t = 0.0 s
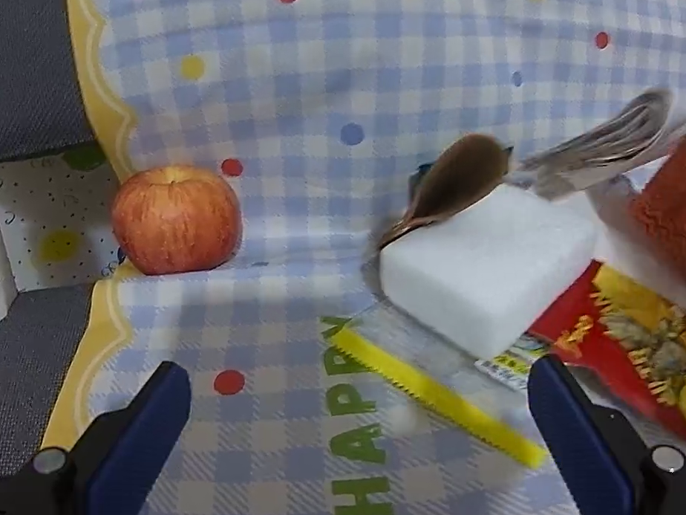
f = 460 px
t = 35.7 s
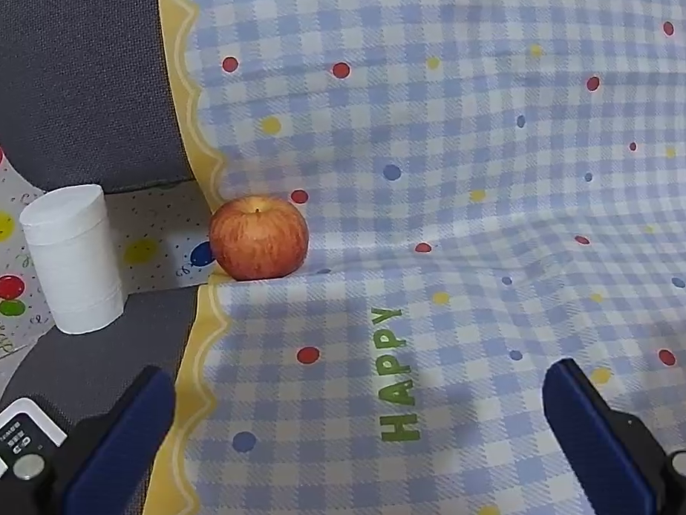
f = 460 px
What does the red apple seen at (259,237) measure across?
0.081 m
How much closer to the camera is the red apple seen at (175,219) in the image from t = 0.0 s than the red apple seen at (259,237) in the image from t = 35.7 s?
0.105 m
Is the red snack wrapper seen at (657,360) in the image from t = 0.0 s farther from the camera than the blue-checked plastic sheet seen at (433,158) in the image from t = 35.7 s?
no
